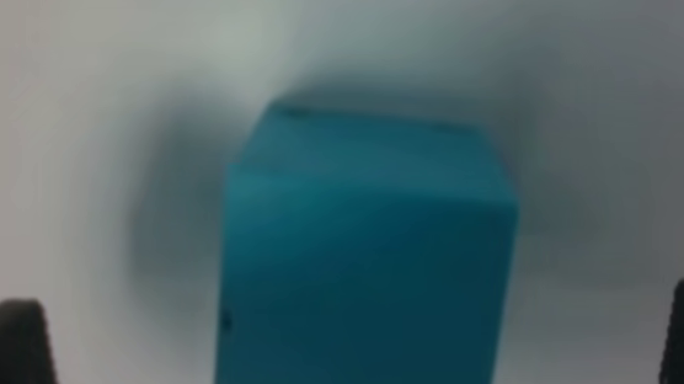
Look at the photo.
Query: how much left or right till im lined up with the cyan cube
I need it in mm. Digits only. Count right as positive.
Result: 3
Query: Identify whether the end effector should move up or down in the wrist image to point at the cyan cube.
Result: up
